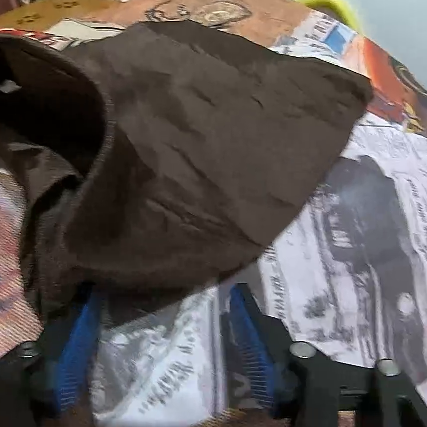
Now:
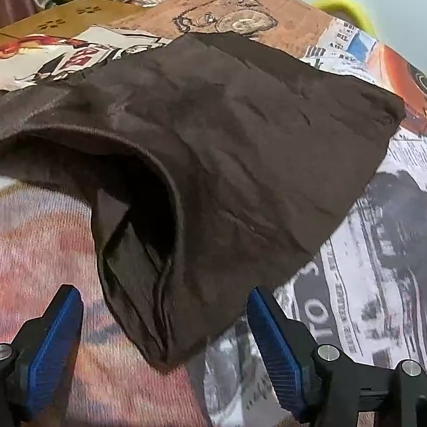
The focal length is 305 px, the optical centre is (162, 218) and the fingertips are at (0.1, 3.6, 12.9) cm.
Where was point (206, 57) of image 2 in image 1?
[156, 45]
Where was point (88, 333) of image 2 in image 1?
out of view
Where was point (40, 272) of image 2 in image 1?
out of view
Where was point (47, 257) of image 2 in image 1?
out of view
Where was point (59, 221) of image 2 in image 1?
out of view
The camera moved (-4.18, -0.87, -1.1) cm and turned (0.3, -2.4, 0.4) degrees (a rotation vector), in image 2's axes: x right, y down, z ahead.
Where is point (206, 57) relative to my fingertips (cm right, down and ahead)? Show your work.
In image 1: (156, 45)
Lens distortion: too large to triangulate
Estimated depth ≈ 27.6 cm
Right of the camera ≈ 4.5 cm
Down from the camera ≈ -16.3 cm
From the fingertips = (right, down, depth) - fingertips = (4.5, -16.3, 27.6) - (0.1, 3.6, 12.9) = (4.4, -19.9, 14.7) cm
Would closing now pinch that exact spot? no
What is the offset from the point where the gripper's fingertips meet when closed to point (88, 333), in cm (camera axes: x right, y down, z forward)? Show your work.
In image 1: out of view, so can't triangulate
Estimated depth ≈ 11.3 cm
Right of the camera ≈ -2.9 cm
Down from the camera ≈ 4.6 cm
From the fingertips = (right, down, depth) - fingertips = (-2.9, 4.6, 11.3) - (0.1, 3.6, 12.9) = (-3.0, 1.0, -1.6) cm
Would closing now pinch that exact spot? maybe
